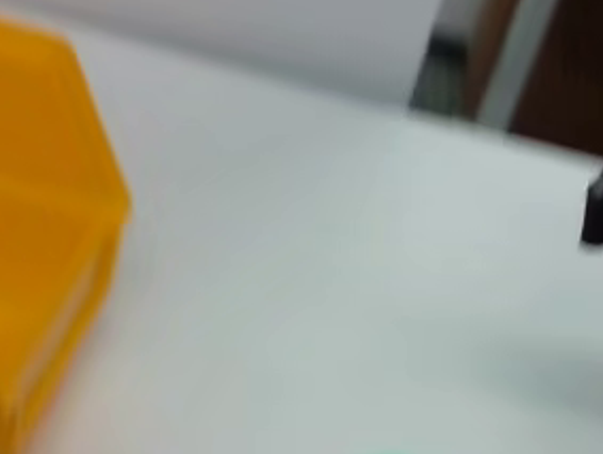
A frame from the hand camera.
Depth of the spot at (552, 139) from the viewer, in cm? 241.6 centimetres
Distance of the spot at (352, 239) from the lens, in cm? 63.3 centimetres
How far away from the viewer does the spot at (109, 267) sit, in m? 0.500 metres
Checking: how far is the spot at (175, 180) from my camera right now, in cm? 64.1 centimetres
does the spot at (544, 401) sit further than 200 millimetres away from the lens yes
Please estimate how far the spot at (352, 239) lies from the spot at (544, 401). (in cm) 13.1 centimetres
